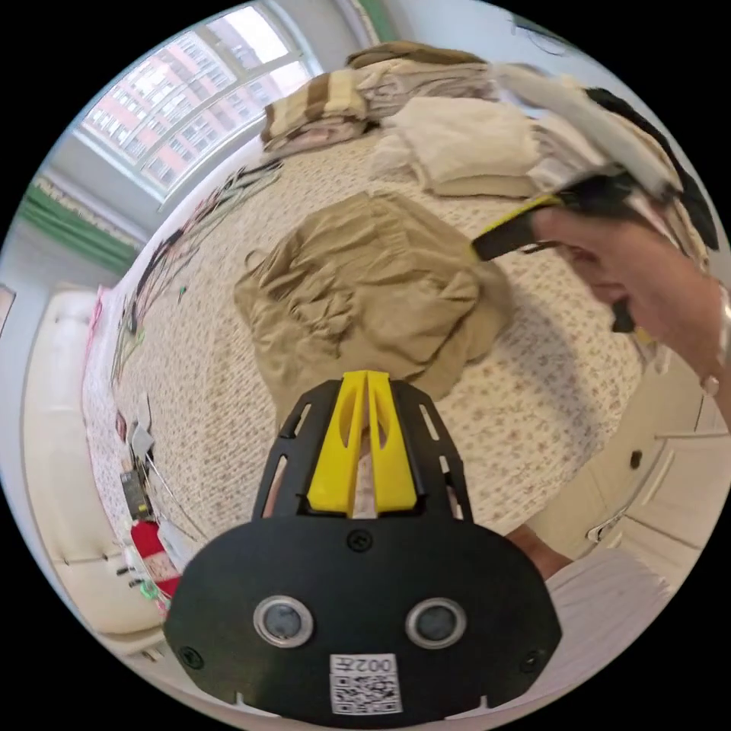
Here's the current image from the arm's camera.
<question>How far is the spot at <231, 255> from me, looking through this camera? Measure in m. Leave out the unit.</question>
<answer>0.403</answer>
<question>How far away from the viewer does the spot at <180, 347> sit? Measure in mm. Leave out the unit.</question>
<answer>396</answer>
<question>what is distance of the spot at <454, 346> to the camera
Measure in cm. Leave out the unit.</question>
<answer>23.1</answer>
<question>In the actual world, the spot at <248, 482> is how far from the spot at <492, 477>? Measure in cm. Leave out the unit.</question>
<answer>34.4</answer>
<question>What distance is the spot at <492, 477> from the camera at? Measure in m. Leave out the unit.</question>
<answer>0.206</answer>
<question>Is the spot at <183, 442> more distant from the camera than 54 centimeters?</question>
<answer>nope</answer>
